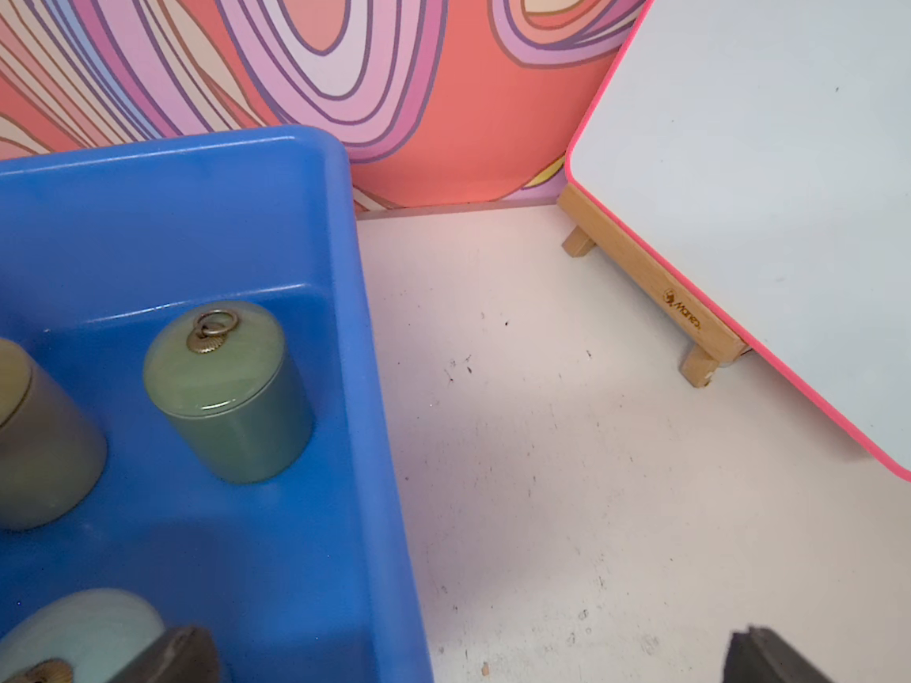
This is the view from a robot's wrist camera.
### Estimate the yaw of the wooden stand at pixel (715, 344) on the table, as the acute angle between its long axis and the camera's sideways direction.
61°

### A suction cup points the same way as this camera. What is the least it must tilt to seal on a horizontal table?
41°

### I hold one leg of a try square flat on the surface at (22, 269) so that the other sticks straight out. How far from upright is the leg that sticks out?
85°

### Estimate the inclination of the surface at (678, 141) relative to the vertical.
31°

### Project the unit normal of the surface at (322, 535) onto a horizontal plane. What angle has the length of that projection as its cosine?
88°

